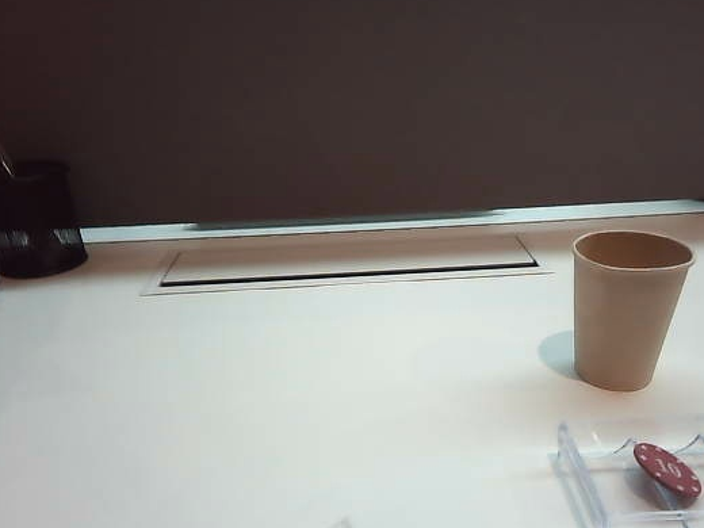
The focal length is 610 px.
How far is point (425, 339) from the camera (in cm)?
48.4
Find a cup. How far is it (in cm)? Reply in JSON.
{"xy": [631, 274], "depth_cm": 36.9}
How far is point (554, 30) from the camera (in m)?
0.623
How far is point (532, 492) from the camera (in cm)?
33.2
